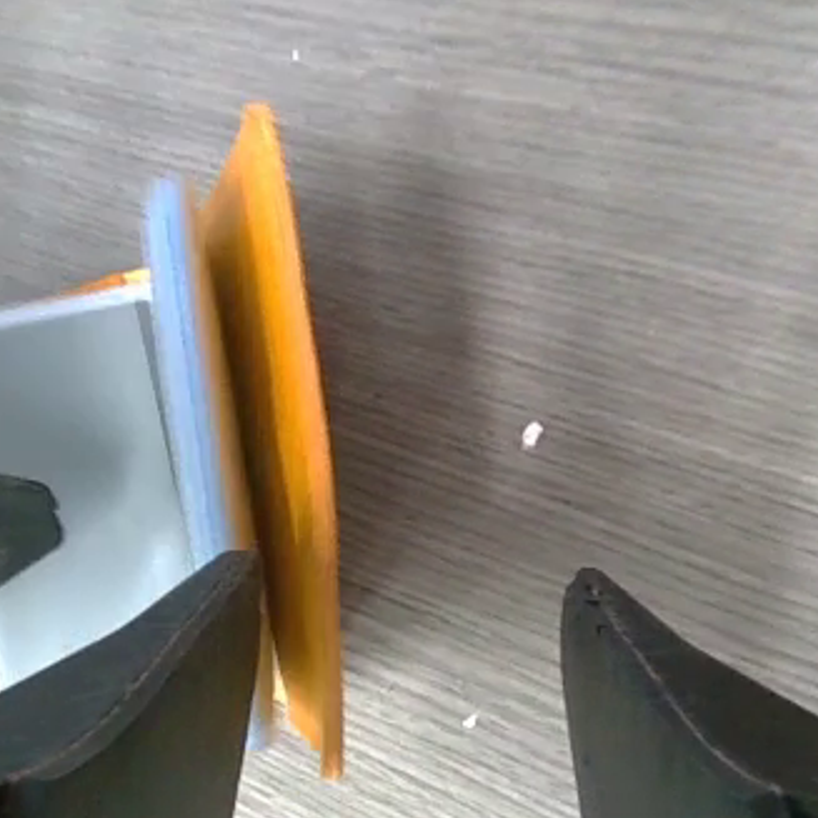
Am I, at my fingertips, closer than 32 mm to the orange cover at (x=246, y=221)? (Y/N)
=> N.
